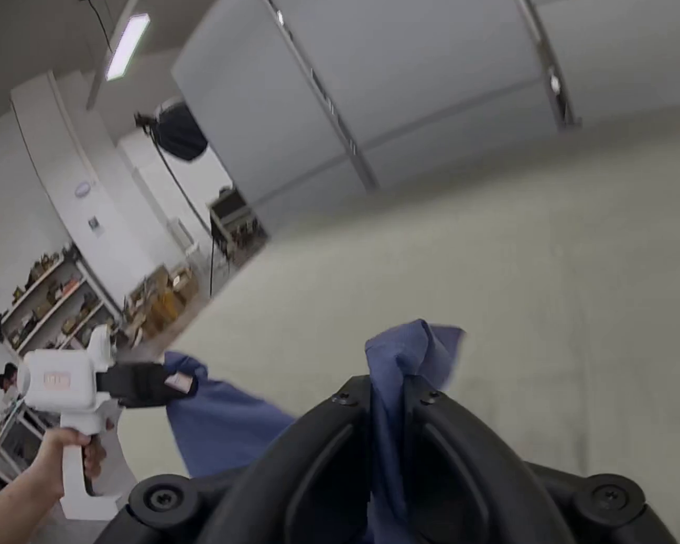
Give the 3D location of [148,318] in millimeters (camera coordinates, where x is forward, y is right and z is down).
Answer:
(3293, -2431, 604)

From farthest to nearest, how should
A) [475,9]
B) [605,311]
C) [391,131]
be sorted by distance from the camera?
[391,131]
[475,9]
[605,311]

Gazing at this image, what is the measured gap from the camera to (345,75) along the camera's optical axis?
1211 millimetres

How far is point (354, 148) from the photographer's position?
56.72 inches

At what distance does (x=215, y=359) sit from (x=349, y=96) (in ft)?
4.119

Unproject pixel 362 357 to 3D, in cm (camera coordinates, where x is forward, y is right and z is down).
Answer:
(42.6, 3.0, 12.6)

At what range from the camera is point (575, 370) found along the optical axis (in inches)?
8.78

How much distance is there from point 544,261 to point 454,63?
106.5cm

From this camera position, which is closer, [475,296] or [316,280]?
[475,296]

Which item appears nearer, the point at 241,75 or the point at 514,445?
the point at 514,445

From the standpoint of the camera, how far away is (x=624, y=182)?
34.5 centimetres

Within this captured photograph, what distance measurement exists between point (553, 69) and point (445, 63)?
17.98 inches

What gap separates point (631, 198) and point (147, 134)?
3.944 meters

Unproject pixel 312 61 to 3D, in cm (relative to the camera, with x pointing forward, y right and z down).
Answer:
(122.5, -17.0, -102.5)

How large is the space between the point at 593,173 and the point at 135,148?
22.482 feet

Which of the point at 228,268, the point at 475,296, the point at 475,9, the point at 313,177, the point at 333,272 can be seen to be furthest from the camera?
the point at 228,268

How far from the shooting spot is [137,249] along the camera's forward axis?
15.782 feet

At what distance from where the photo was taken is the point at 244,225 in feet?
14.911

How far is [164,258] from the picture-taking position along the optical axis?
205.73 inches

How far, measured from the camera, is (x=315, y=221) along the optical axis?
1.179 meters

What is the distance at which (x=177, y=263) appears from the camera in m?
5.417

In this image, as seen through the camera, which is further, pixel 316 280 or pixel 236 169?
pixel 236 169

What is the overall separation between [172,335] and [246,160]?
6.844ft
